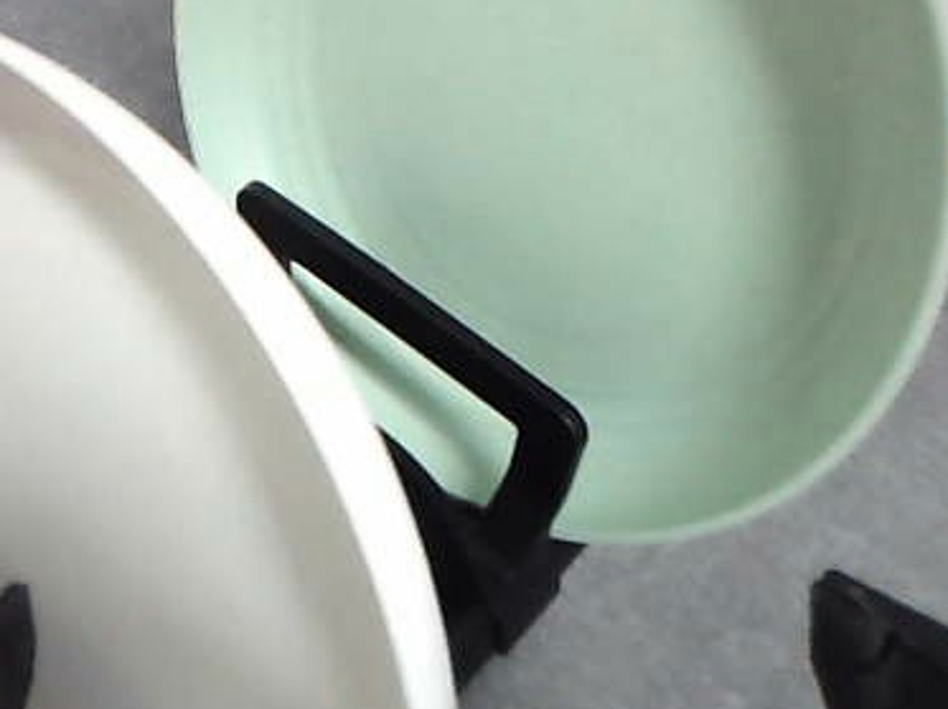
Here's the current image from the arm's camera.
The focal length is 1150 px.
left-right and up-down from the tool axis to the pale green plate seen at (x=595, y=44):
37 mm to the right, then 53 mm up.
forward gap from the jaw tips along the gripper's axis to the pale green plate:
149 mm.
